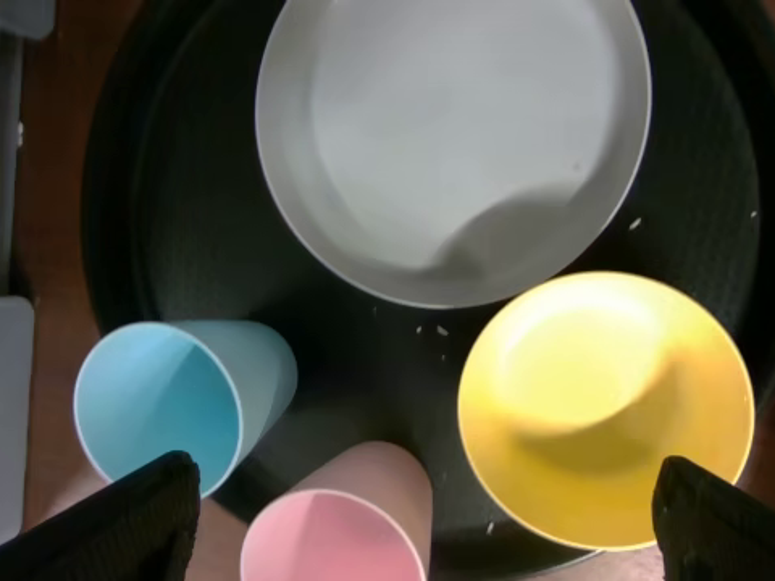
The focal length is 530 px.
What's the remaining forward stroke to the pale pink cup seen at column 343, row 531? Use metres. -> About 0.124 meters
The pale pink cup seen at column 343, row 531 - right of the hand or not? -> No
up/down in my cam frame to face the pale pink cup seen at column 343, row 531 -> Down
